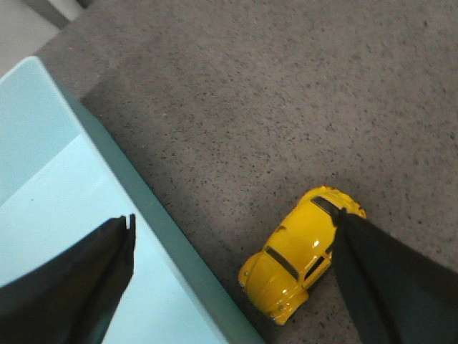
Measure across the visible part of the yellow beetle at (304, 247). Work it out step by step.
Actual size ≈ 10.4 cm
Opposite edges: (255, 305), (349, 196)
Size in the image = sqrt((349 - 255)^2 + (305 - 196)^2) = 144 px
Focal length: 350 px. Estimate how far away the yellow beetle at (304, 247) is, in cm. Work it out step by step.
Distance from the camera = focal length * actual size / size in the image = 350 * 10.4 / 144 = 25.3 cm
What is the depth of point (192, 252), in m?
0.27
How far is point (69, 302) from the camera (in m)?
0.07
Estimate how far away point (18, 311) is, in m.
0.06
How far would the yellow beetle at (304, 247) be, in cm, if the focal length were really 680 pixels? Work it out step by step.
Distance from the camera = focal length * actual size / size in the image = 680 * 10.4 / 144 = 49.1 cm
